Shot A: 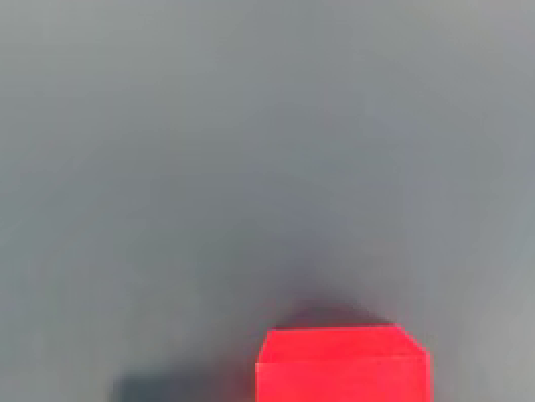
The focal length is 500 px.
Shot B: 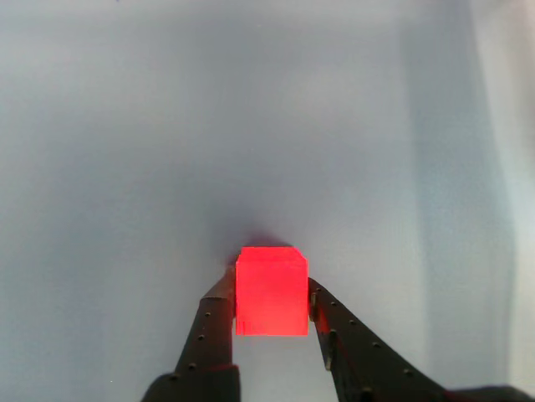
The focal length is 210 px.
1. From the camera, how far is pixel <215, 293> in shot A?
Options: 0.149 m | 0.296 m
0.149 m
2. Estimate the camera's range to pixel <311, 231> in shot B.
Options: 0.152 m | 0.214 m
0.152 m
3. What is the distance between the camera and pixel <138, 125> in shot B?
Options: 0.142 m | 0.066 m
0.142 m
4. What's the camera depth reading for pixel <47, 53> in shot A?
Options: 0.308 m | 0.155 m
0.155 m
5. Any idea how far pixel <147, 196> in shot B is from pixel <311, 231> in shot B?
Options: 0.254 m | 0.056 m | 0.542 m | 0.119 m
0.119 m
